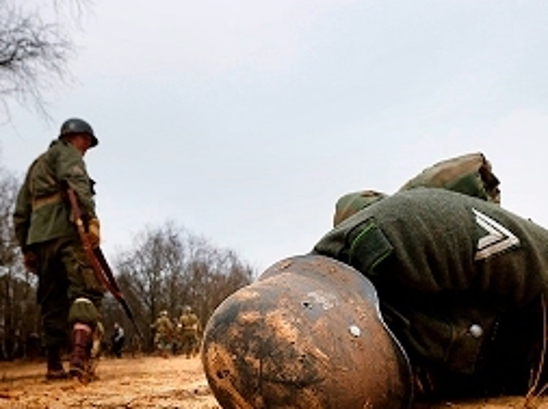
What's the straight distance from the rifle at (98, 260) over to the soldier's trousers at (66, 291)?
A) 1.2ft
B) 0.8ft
A

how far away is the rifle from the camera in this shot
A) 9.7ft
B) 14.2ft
B

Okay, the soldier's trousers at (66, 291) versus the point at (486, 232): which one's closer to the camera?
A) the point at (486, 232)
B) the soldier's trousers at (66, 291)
A

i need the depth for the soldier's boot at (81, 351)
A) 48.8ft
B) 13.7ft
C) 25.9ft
B

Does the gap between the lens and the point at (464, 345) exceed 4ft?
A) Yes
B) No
A

